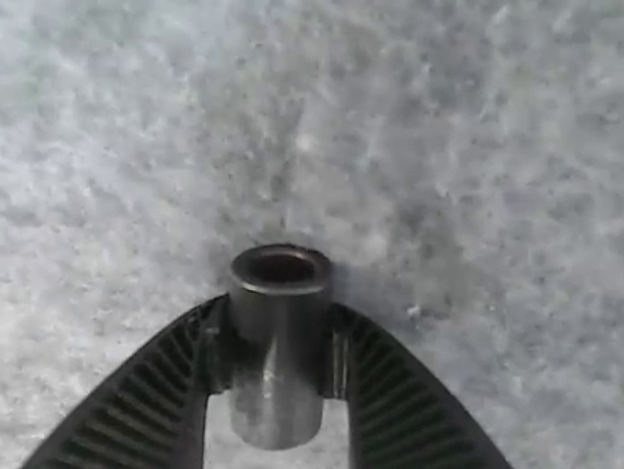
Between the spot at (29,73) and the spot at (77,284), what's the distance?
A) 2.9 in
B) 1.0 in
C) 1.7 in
C

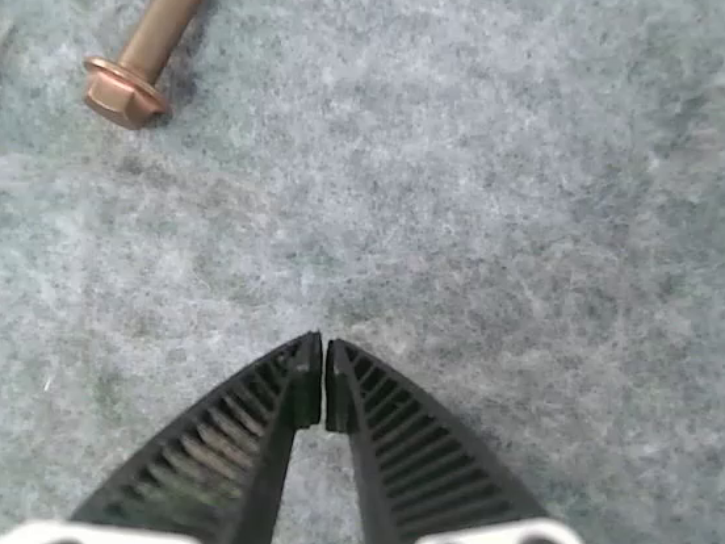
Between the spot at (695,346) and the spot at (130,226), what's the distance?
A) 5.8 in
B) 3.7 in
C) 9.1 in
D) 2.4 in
A

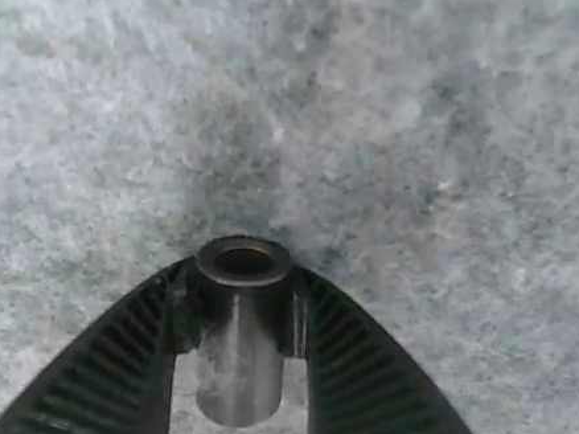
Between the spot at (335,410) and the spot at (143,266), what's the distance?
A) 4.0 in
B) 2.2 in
B

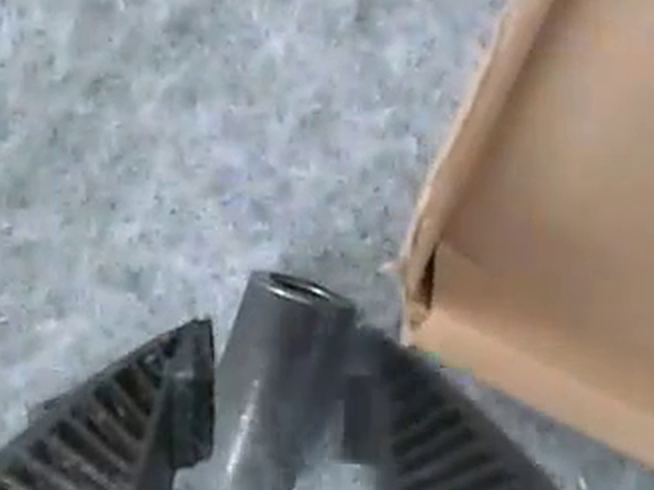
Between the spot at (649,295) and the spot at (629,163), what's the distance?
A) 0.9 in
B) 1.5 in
A

